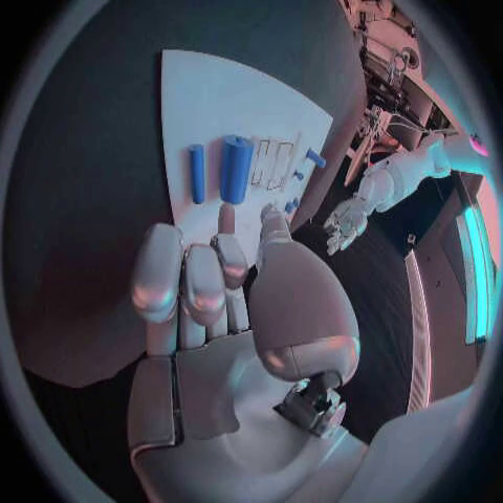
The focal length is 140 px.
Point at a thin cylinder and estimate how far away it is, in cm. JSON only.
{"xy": [197, 173], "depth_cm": 12.0}
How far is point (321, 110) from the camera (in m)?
0.215
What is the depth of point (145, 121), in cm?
7.4
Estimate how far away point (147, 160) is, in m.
0.093
